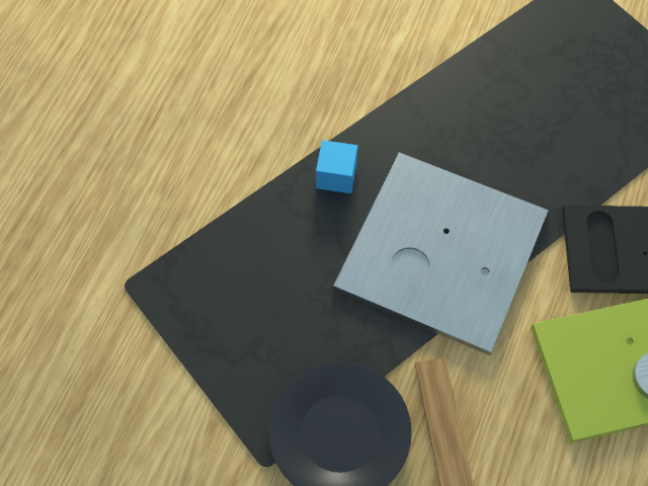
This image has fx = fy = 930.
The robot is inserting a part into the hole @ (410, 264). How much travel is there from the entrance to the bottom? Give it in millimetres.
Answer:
4
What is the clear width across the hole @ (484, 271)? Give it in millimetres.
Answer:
10
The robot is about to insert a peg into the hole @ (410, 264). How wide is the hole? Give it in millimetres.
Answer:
42
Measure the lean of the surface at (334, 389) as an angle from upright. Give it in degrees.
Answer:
61
